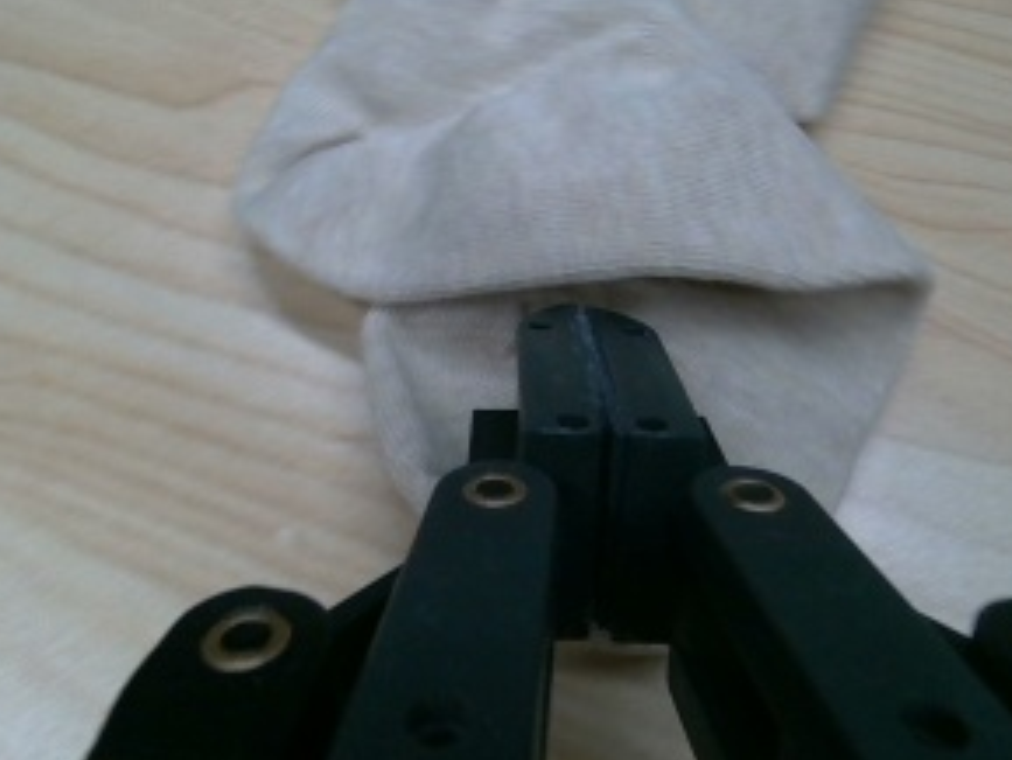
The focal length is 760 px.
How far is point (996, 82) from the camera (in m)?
0.148
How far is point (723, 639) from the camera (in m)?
0.068
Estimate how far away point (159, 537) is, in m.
0.105
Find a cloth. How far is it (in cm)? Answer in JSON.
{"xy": [530, 148], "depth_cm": 10.5}
